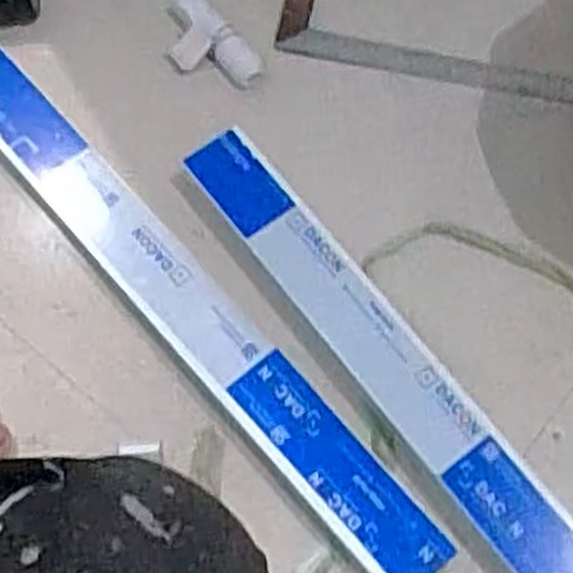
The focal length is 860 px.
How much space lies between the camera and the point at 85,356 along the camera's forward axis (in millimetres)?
713

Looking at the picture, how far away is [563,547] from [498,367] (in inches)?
5.96

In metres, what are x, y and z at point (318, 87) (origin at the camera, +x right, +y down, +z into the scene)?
(0.029, -0.182, 0.789)

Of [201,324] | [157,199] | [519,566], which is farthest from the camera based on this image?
[157,199]

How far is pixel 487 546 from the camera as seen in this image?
0.621 m

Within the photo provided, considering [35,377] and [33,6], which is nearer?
[35,377]

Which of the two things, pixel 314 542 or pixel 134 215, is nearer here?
pixel 314 542

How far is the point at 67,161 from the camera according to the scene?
729 millimetres

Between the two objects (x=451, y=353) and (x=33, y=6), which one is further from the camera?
(x=33, y=6)

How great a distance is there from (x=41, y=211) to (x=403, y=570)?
0.409m

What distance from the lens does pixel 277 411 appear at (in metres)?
0.652

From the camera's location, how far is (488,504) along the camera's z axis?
2.046ft

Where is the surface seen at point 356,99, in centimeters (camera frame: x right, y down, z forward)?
(6.4, -17.1, 78.3)

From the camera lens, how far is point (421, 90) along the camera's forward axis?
780 millimetres

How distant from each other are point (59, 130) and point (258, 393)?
0.936 ft

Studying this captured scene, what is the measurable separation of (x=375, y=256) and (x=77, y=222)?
0.250 m

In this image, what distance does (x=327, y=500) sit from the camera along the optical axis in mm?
626

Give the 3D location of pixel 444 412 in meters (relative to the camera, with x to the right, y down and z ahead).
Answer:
(0.119, 0.095, 0.643)

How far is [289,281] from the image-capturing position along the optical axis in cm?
69.8

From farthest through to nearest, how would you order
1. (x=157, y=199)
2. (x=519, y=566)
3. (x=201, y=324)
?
1. (x=157, y=199)
2. (x=201, y=324)
3. (x=519, y=566)

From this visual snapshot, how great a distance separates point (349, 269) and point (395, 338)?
0.067 metres

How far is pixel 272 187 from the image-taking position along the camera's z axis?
70.7 centimetres

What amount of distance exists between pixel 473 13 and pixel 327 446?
1.632ft
